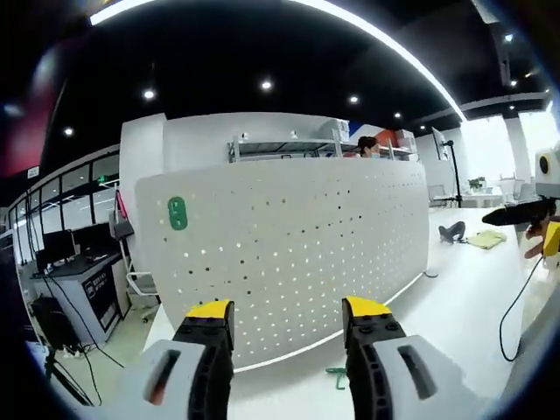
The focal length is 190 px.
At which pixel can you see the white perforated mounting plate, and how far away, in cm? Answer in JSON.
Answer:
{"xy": [289, 255], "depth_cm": 28.5}

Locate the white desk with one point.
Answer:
(454, 301)

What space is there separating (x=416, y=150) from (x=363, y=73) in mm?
2714

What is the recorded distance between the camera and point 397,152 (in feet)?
11.766

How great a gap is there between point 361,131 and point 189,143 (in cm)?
346.5

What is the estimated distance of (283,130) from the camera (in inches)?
113.30

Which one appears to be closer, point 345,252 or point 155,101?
point 345,252

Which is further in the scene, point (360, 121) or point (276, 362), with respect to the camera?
point (360, 121)

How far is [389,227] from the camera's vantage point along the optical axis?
380 mm

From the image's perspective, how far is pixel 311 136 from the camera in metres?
3.076

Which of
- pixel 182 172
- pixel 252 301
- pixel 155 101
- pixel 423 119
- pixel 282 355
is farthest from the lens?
pixel 423 119

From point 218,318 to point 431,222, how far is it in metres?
1.464

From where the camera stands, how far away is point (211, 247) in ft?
0.786

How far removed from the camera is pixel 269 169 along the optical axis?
268mm

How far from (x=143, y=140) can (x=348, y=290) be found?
9.088 ft

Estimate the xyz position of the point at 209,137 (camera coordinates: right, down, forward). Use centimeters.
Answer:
(-113.0, -114.4, 244.2)

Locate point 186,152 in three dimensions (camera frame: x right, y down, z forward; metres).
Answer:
(-1.434, -0.898, 2.325)

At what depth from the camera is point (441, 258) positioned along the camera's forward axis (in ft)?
1.722

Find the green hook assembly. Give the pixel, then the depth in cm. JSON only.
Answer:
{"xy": [178, 213], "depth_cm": 22.1}

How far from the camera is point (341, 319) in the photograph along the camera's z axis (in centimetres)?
33.7
